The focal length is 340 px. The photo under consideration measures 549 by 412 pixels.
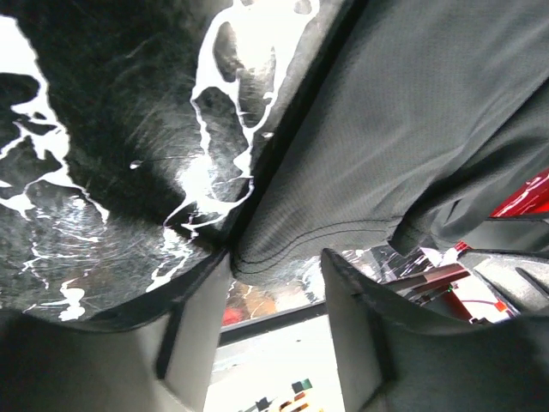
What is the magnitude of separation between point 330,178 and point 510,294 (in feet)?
0.660

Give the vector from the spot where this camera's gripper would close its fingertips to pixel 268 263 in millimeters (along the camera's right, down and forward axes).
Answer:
(-2, 5, 1)

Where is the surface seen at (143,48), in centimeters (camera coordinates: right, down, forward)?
(-2.7, -3.3, 6.7)

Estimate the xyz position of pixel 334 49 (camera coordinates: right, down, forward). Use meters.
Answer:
(0.015, -0.042, 0.088)

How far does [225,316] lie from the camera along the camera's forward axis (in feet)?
0.718

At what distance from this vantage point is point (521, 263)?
0.226 m

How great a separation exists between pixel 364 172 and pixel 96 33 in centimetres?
10.0

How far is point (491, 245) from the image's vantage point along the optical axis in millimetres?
278

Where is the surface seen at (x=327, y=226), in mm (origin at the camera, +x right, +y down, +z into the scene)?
(23, 8, 153)

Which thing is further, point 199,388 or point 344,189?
point 344,189

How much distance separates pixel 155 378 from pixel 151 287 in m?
0.089

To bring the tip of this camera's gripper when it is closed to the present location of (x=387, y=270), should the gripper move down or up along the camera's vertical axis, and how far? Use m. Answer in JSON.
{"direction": "down", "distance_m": 0.040}

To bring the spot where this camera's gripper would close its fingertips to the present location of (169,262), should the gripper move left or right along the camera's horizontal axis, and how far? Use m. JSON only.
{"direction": "left", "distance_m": 0.042}

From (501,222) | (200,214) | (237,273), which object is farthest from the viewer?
(501,222)

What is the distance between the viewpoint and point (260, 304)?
0.231m

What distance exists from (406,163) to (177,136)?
9.6cm

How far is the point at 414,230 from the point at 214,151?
0.501 feet

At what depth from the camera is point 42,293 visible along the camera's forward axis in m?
0.116

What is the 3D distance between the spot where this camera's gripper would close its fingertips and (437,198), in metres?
0.112

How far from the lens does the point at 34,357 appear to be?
0.117ft

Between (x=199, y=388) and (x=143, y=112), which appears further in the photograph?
(x=199, y=388)

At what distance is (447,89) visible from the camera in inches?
4.59

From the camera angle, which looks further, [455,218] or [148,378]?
[455,218]

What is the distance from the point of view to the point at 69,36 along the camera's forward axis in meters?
0.060

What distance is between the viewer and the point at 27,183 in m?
0.080

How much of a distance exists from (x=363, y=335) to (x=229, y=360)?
10.70 inches

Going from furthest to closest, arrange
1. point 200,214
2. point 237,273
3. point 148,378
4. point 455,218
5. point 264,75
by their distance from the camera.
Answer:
point 455,218
point 237,273
point 200,214
point 264,75
point 148,378
